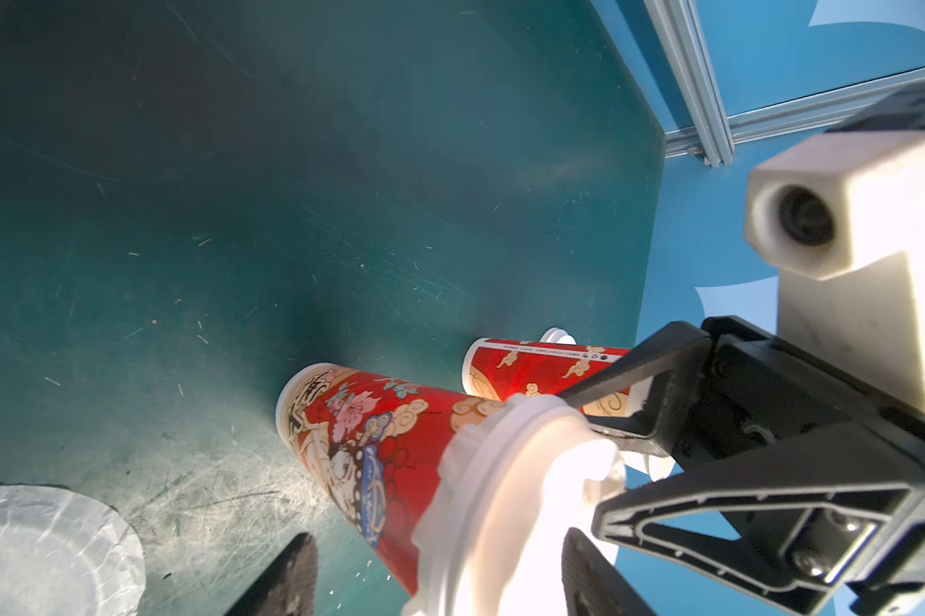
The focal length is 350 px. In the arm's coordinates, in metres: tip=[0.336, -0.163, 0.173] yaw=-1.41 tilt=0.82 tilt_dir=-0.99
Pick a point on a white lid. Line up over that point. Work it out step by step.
White lid: pixel (513, 485)
Going straight down, the gripper lands at: (439, 534)
Gap right in the picture: about 0.019 m
Gap up in the picture: about 0.010 m
Picture right, in the arm's axes = (cos(yaw), sin(yaw)) = (cos(-1.41), sin(-1.41)) = (0.160, -0.987)
Picture up, in the arm's axes = (-sin(yaw), cos(yaw)) = (0.987, 0.160)
Move = gap right * picture right + gap up * picture up = 0.019 * (0.160, -0.987) + 0.010 * (0.987, 0.160) = (0.013, -0.017) m
New position = tip + move = (0.336, -0.163) + (0.013, -0.017) = (0.349, -0.180) m
Distance to move = sqrt(0.013^2 + (-0.017)^2) = 0.021 m
Lined up already (within 0.02 m)? 0.021 >= 0.02, so no
